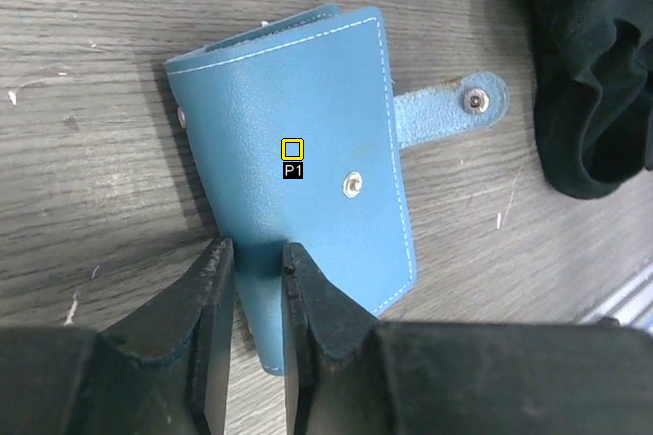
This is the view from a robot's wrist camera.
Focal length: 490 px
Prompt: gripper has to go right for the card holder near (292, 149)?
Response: Yes

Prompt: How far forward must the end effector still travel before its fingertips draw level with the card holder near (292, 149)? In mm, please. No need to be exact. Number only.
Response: 20

